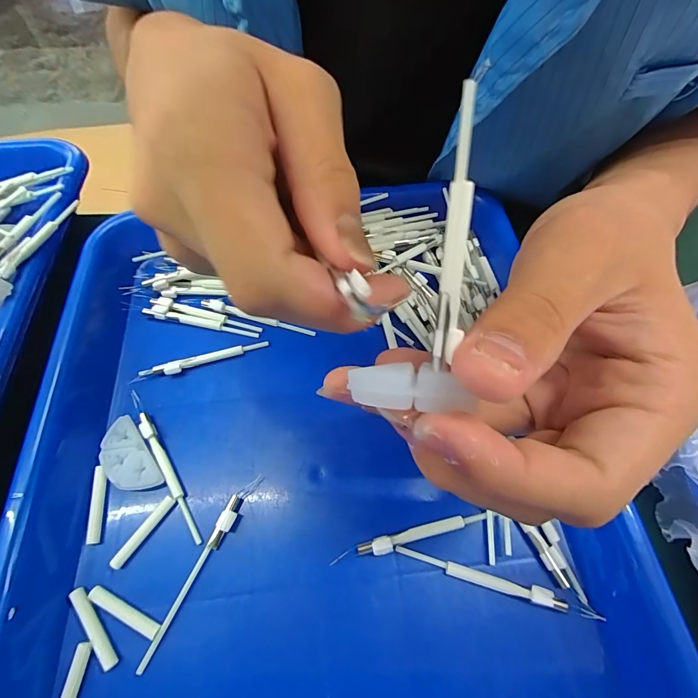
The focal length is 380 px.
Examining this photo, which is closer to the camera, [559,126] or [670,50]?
[670,50]

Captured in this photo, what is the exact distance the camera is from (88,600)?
0.513 ft

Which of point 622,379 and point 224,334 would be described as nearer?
point 622,379

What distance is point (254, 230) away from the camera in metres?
0.093

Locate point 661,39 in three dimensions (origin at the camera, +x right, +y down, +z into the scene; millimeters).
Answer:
(122, -121, 148)

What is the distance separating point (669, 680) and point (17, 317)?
1.029 feet

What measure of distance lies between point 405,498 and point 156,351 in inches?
6.10

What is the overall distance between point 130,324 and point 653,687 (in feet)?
0.929

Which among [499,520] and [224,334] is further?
[224,334]

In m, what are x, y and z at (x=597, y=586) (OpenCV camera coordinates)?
(0.099, 0.095, 0.152)

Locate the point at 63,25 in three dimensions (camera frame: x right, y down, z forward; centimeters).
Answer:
(-127.0, -144.0, 168.8)

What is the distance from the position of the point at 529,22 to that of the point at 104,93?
1.920 m

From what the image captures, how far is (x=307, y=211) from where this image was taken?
0.348 ft

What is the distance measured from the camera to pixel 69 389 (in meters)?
0.184

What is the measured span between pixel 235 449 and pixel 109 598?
2.99 inches

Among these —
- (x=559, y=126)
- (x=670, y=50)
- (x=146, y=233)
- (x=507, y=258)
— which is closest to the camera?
(x=670, y=50)

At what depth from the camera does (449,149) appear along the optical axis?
0.674 ft

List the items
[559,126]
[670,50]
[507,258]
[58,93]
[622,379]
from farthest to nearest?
[58,93] → [507,258] → [559,126] → [670,50] → [622,379]

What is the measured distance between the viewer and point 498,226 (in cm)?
22.2

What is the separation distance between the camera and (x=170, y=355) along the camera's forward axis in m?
0.211

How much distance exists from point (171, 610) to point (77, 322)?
146 mm

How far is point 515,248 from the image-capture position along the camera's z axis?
21.4cm

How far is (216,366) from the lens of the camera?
0.686 feet
